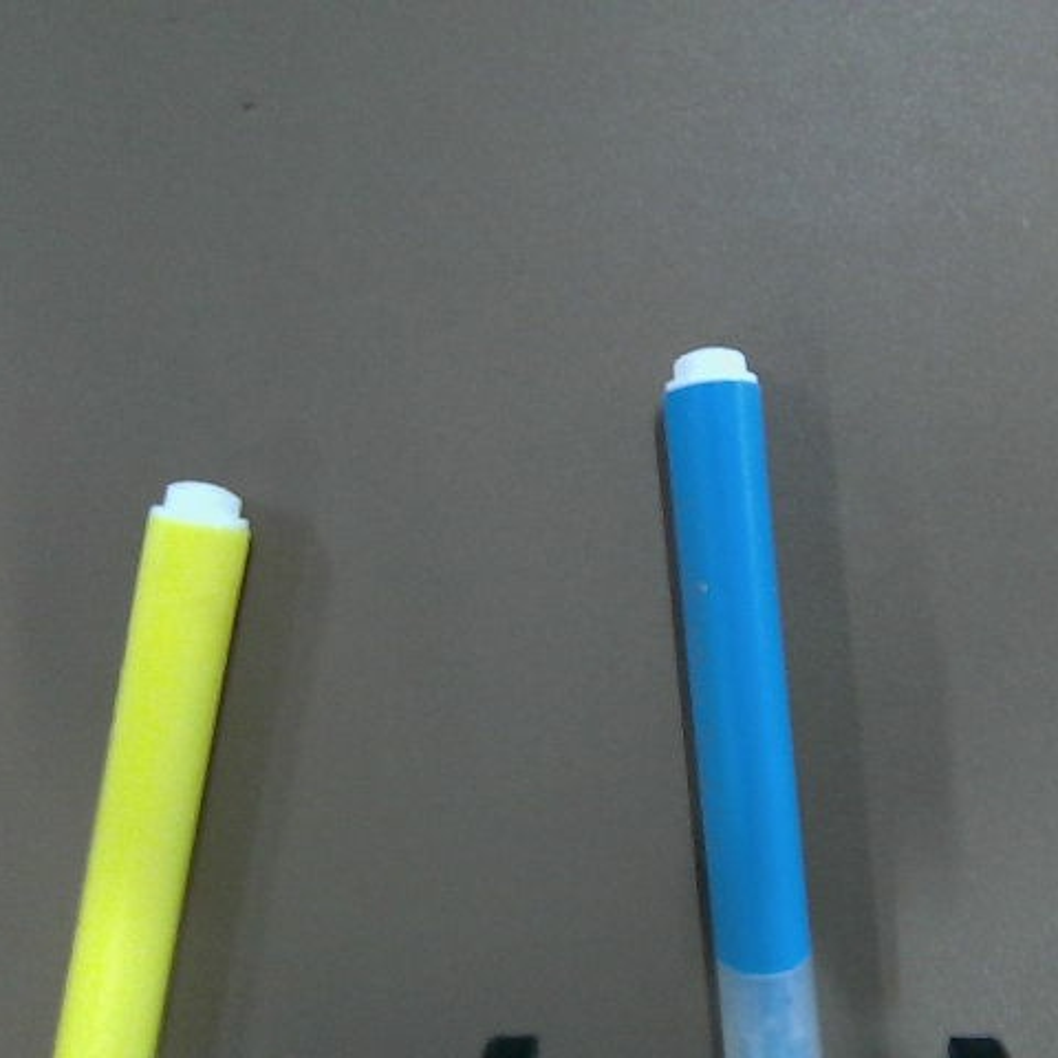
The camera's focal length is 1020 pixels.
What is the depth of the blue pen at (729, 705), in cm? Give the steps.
Real size ≈ 1.5 cm
Opposite edges: (693, 709), (787, 700)
Apparent size = √((787 − 693)² + (709 − 700)²) = 94 px
Distance from the camera = focal length × real size / apparent size = 1020 × 1.5 / 94 = 16.3 cm
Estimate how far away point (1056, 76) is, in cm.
17.3
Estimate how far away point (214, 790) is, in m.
0.172
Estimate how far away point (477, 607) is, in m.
0.173
